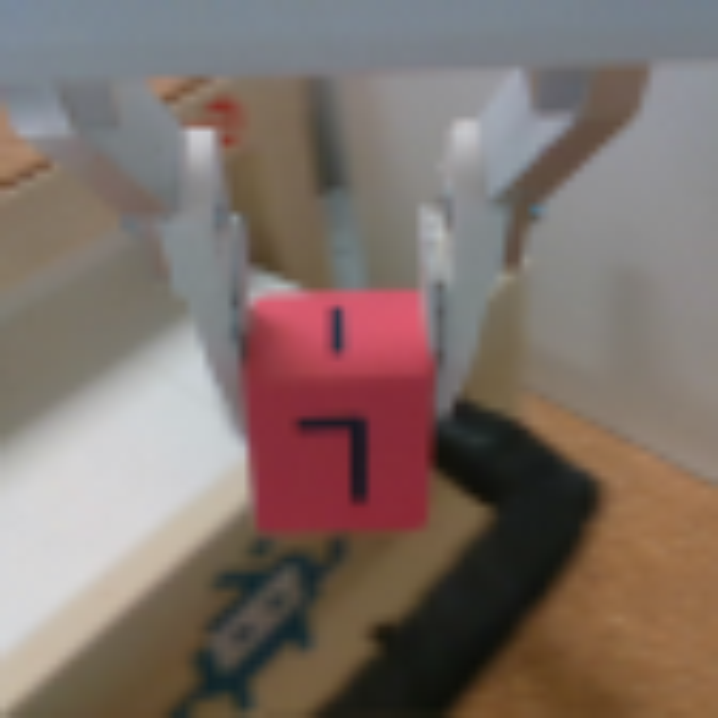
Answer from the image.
What's the z-distance of the point at (696, 235) from the camera in centimetres?
=> ~43.1cm
Give me the range from the camera to the point at (397, 474). Measure in centimetres.
=> ~20.4cm
Given the point at (166, 465) and the point at (688, 611), return the one farther from the camera.
=> the point at (688, 611)
From this vantage point, how far off is the point at (551, 474) in centimetres?
=> ~32.6cm
Could you estimate how far the point at (380, 611) is from the camera in centimetres?
=> ~33.5cm
